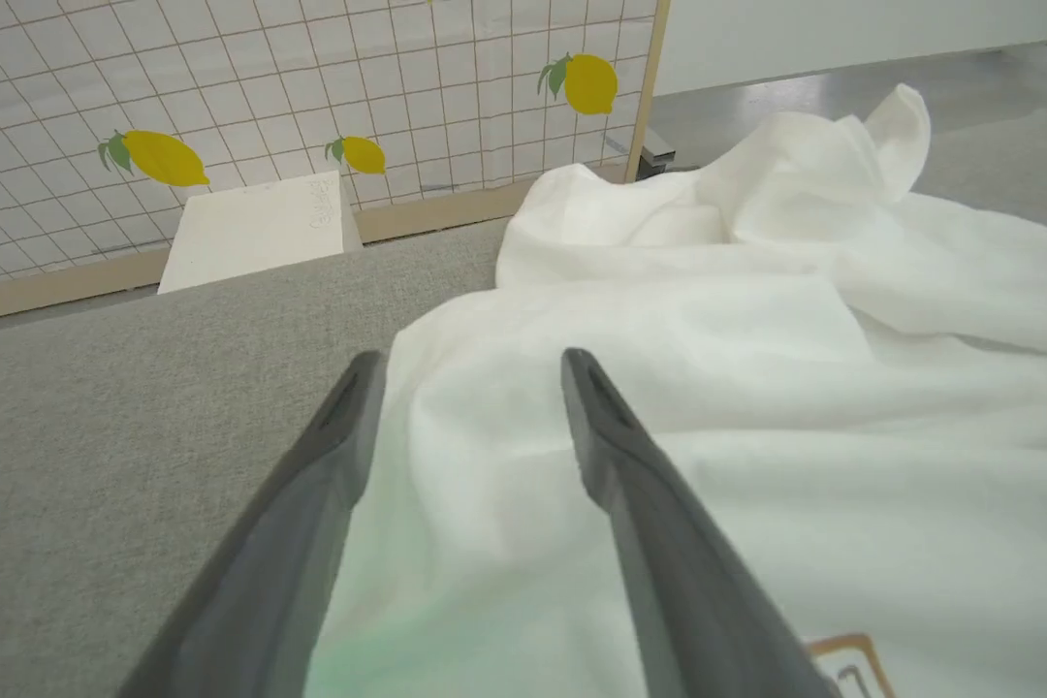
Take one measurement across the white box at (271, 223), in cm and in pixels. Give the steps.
Actual span ≈ 23.4 cm
Edges: (172, 246), (348, 206)
Span in the image = sqrt((348 - 172)^2 + (246 - 206)^2) = 180 px
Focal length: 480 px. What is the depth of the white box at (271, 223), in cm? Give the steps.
Distance from the camera = focal length * actual span / span in the image = 480 * 23.4 / 180 = 62.4 cm
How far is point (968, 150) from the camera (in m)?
0.24
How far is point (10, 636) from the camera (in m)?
0.12
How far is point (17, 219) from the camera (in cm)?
64.6
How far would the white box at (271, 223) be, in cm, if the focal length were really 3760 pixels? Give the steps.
Distance from the camera = focal length * actual span / span in the image = 3760 * 23.4 / 180 = 488.8 cm
